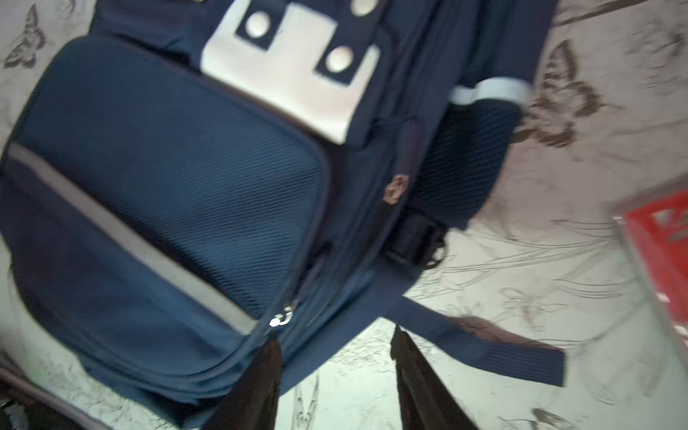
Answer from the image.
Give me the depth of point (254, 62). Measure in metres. Roughly 0.149 m
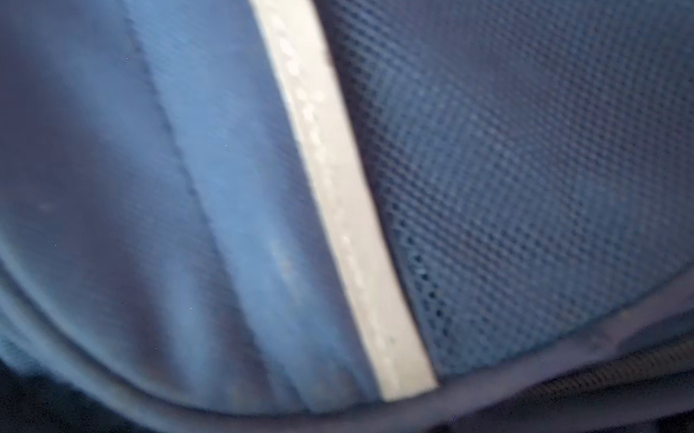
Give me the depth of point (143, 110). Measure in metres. Roughly 0.057 m
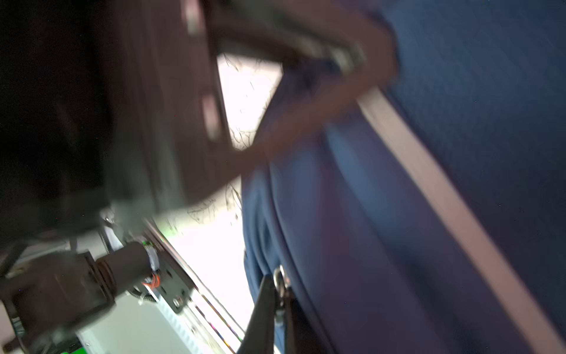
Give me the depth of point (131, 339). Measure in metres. Roughly 0.426 m
